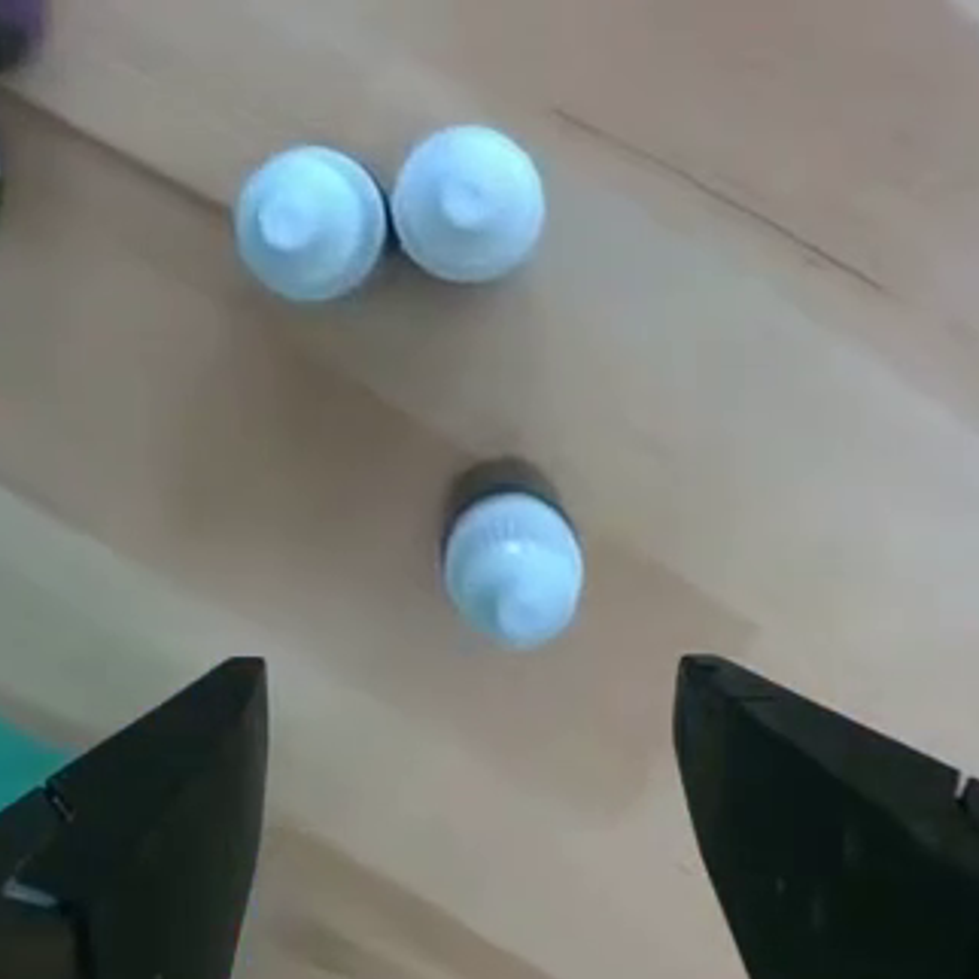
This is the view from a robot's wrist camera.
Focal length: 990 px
Question: If this photo were flipped top-to-bottom, which side of the cap near (x=469, y=196) would the bottle near (x=314, y=226) be on: right or left?
Answer: Left

Question: If this photo is mirrored horizontally, which side of the cap near (x=469, y=196) will the bottle near (x=314, y=226) be on, left or right?
Answer: Right

